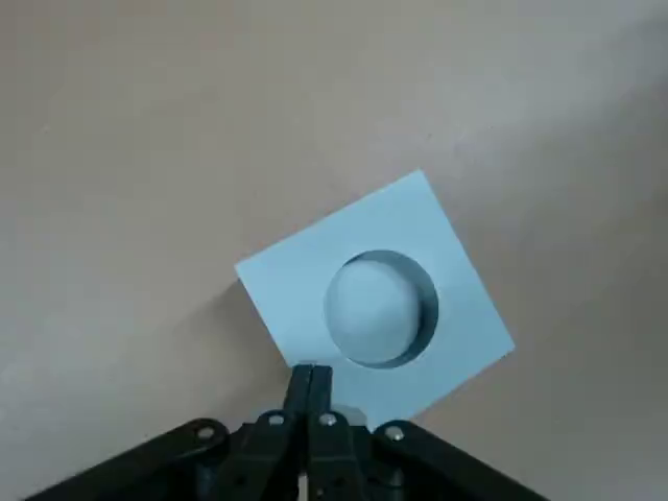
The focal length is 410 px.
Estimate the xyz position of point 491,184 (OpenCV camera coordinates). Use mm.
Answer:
(103, -48, 268)

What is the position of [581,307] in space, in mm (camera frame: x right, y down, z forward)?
(167, 35, 272)

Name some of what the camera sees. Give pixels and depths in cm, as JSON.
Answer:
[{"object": "block", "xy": [376, 303], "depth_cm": 18.3}]

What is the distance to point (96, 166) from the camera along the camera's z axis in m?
0.23

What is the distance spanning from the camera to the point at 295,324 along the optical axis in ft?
0.53

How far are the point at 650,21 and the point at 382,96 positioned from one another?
215 mm

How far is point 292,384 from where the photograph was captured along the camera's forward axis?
0.436 ft

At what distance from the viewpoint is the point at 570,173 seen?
0.28 meters

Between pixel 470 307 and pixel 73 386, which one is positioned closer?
pixel 470 307

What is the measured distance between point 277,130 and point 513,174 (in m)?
0.16

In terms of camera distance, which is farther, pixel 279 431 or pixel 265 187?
pixel 265 187

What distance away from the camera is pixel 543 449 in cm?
26.1

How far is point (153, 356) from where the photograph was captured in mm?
229

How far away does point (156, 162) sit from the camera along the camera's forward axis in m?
0.24

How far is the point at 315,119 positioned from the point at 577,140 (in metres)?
0.18

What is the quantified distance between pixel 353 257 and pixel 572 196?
194 millimetres

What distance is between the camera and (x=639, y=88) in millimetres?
290

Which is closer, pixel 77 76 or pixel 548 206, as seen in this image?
pixel 77 76
